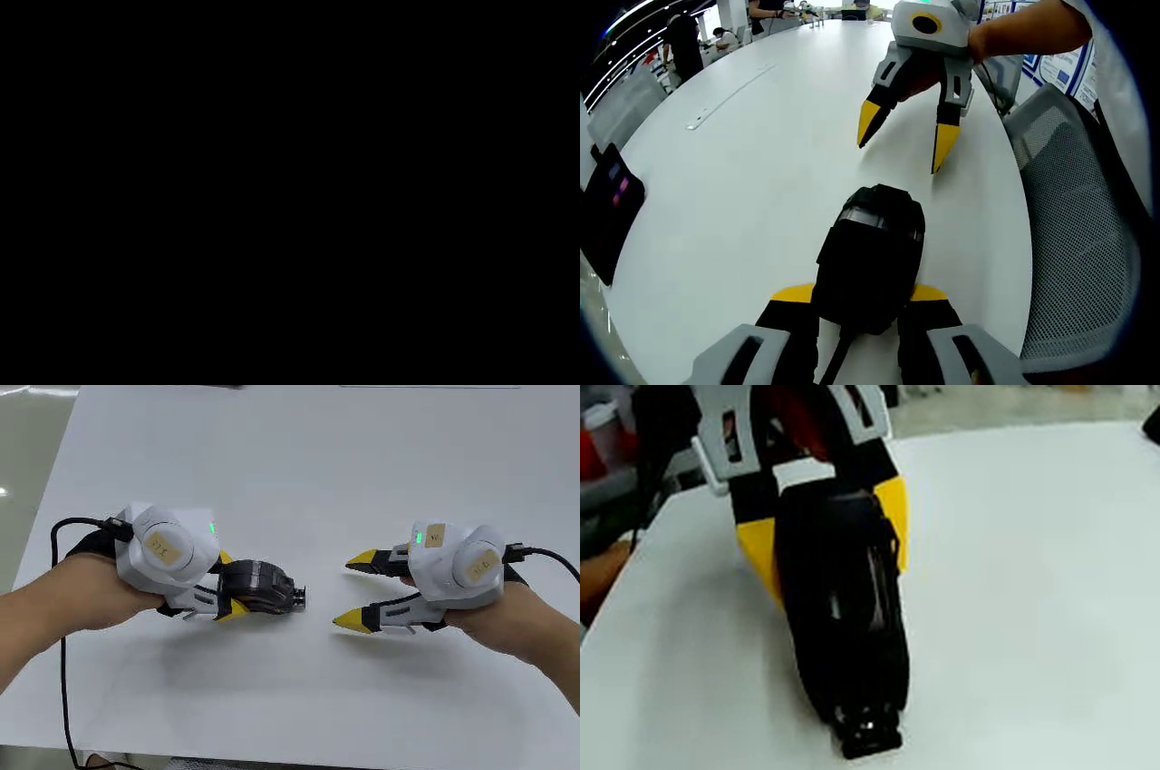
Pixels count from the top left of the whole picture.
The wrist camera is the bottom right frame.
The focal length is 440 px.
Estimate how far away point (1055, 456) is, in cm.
40.9
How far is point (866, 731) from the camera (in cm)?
16.7
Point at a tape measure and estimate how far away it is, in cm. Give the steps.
Position in the image: (845, 609)
Opposite edges: (824, 481), (870, 755)
Size in the image = √((870 - 824)² + (755 - 481)²) = 278 px
Physical size ≈ 11.1 cm
Distance from the camera = focal length × physical size / size in the image = 440 × 11.1 / 278 = 17.6 cm
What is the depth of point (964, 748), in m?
0.162
